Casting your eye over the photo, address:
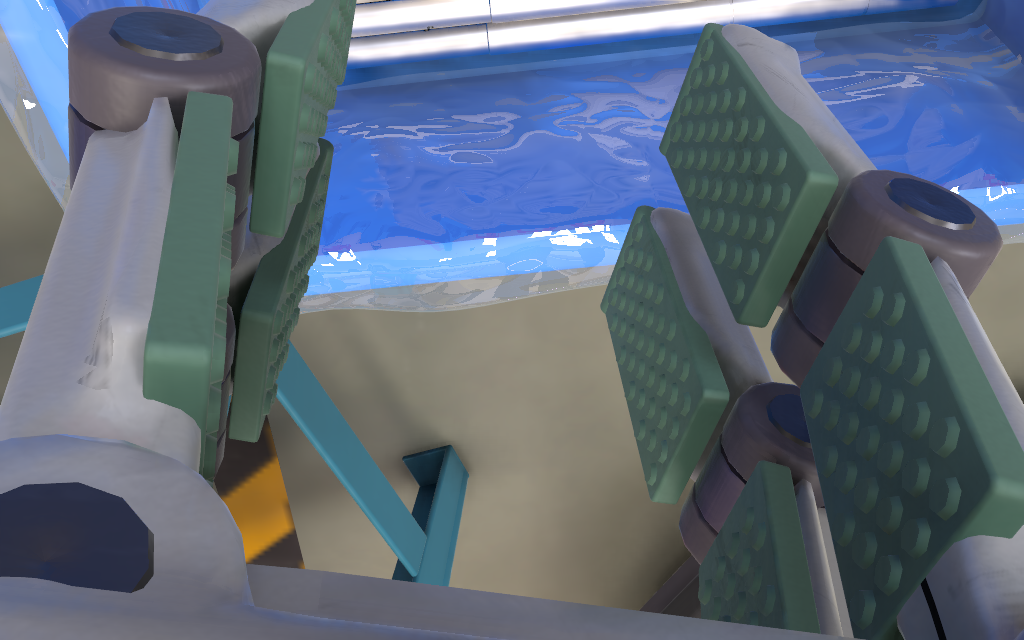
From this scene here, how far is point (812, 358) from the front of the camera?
0.10 metres

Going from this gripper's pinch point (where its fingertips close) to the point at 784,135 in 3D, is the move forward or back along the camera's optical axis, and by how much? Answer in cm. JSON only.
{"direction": "back", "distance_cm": 2.5}

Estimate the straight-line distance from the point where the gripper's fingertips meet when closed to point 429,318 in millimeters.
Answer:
426

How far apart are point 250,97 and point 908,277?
6.0 centimetres

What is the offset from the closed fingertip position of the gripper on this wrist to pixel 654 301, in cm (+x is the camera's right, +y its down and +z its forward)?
(2.2, 1.4, 0.5)

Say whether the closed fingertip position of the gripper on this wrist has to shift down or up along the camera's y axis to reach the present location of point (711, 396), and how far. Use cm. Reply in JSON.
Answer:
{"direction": "down", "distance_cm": 2.6}

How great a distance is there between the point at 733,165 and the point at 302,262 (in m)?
0.06

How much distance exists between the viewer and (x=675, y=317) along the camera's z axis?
126 mm

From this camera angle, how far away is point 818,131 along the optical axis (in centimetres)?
10.5

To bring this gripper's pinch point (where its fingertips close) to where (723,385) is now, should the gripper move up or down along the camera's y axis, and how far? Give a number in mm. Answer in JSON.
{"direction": "down", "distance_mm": 25}

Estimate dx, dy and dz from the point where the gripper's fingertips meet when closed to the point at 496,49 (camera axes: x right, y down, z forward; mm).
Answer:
(-4, -73, 183)

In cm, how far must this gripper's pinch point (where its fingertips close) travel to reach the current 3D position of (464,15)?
19.3

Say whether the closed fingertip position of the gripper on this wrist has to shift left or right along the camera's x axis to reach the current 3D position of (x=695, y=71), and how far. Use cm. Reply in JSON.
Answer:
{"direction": "right", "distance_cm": 2.7}

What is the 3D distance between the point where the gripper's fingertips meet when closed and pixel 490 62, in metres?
0.21

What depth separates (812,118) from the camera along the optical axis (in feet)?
0.35

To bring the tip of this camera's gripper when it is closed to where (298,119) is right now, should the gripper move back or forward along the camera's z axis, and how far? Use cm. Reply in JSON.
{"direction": "back", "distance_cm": 3.8}

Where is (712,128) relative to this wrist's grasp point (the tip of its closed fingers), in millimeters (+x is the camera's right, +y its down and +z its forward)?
(28, -8, -6)

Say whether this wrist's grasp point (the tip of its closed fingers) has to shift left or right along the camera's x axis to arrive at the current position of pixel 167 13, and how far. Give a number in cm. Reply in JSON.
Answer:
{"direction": "left", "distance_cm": 2.9}

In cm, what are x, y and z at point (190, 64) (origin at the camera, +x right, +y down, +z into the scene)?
(-2.7, -2.1, 7.8)
